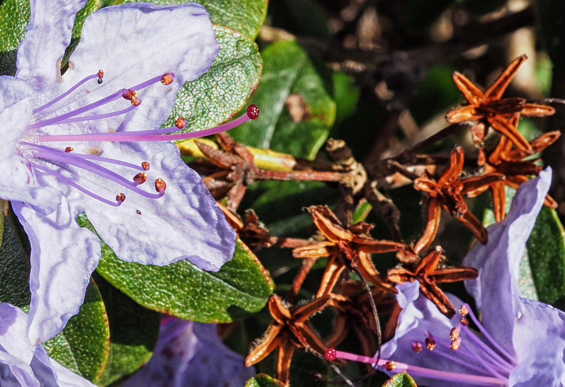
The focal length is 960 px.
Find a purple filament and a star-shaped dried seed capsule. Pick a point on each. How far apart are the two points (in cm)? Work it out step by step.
Purple filament: at (143, 138), depth ~ 10.1 cm
Star-shaped dried seed capsule: at (345, 249), depth ~ 11.0 cm
Offset across the image ~ 2.5 cm
Depth offset = 11.0 - 10.1 = 0.9 cm
Straight-line distance = sqrt(offset across the image**2 + depth offset**2) = sqrt(2.5**2 + 0.9**2) = 2.7 cm
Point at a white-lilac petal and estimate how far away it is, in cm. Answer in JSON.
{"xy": [505, 261], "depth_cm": 11.1}
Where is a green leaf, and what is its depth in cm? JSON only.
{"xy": [190, 284], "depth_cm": 11.3}
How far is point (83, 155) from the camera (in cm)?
10.2
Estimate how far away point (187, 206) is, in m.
0.102
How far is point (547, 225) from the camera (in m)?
0.123
